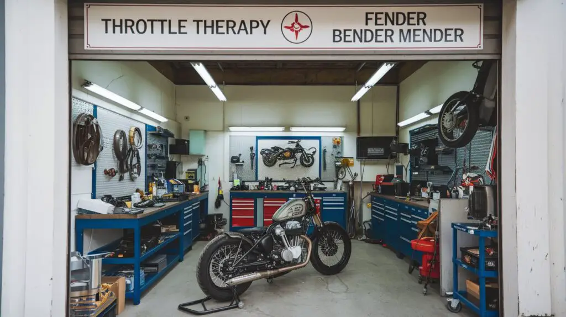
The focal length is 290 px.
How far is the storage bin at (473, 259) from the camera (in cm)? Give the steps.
Edge pixels: (460, 258), (497, 258)
Real size: about 32.9 cm
Size in pixels = 497 - 460 = 37 px
Depth = focal length * real size / size in pixels = 290 * 32.9 / 37 = 257.9 cm
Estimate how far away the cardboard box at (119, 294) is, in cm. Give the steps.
Edge pixels: (117, 276), (117, 315)
Real size: about 37.9 cm
Size in pixels = 315 - 276 = 39 px
Depth = focal length * real size / size in pixels = 290 * 37.9 / 39 = 281.8 cm
